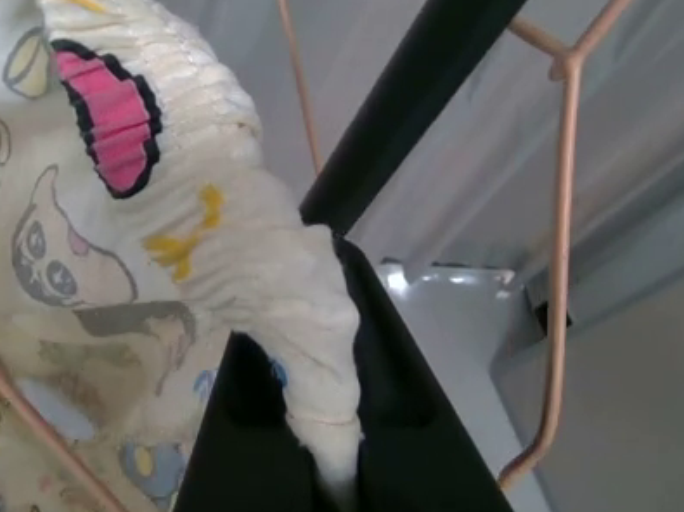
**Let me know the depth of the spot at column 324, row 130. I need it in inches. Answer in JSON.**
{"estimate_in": 42.2}

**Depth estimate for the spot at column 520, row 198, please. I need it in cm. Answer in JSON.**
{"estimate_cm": 145.1}

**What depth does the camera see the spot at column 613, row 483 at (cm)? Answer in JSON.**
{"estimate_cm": 127.3}

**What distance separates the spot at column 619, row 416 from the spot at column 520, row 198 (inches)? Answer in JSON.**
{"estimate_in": 21.0}

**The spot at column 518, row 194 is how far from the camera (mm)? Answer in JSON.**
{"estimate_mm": 1433}

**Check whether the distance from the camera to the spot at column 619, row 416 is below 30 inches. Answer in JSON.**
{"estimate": false}

